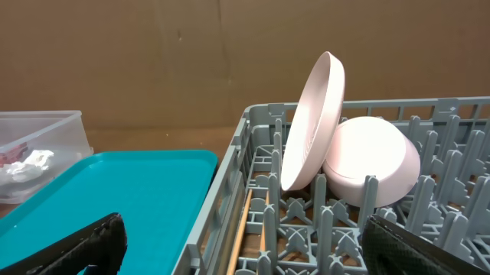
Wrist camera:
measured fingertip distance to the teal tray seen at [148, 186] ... 39cm
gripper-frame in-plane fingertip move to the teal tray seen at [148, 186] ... left by 17cm / down by 19cm
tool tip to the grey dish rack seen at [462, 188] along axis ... 20cm
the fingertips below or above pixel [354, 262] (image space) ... above
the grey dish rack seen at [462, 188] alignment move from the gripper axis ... right by 29cm / down by 13cm
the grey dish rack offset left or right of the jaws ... right by 29cm
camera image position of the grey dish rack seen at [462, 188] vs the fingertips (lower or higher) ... higher
